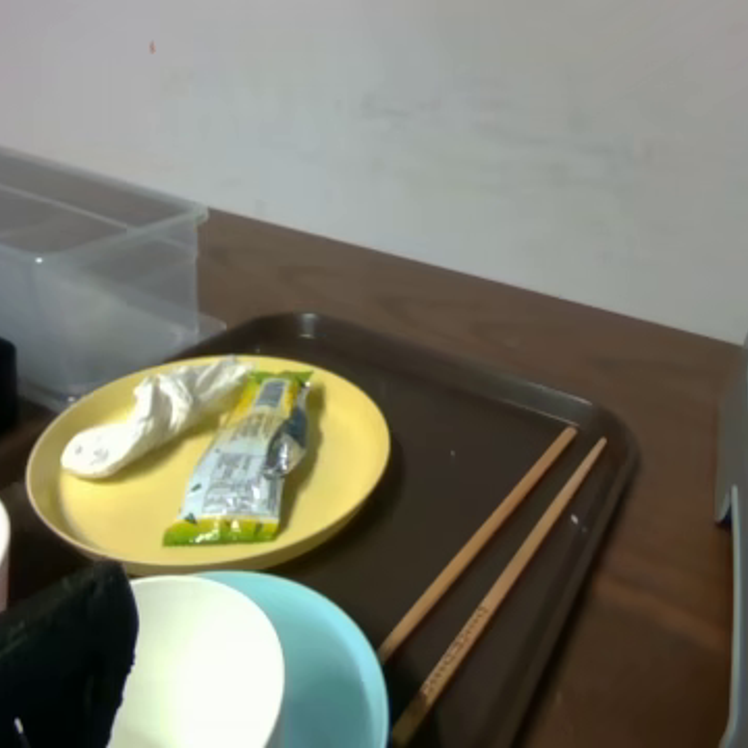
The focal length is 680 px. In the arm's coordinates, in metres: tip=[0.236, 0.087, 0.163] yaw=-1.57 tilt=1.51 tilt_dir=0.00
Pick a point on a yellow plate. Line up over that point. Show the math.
Yellow plate: at (111, 516)
Spot straight below the gripper: below the image
Error right in the image: about -0.162 m
Error up in the image: about 0.192 m
Image right, in the arm's axes = (cos(yaw), sin(yaw)) = (cos(-1.57), sin(-1.57)) = (0.001, -1.000)
Image up, in the arm's axes = (-sin(yaw), cos(yaw)) = (1.000, 0.001)
Move = error right * image right + error up * image up = -0.162 * (0.001, -1.000) + 0.192 * (1.000, 0.001) = (0.192, 0.162) m
Goal = tip + move = (0.236, 0.087) + (0.192, 0.162) = (0.428, 0.249) m
Length of the move = sqrt(0.192^2 + 0.162^2) = 0.251 m
Lined up before moving (within 0.02 m)? 0.251 >= 0.02, so no
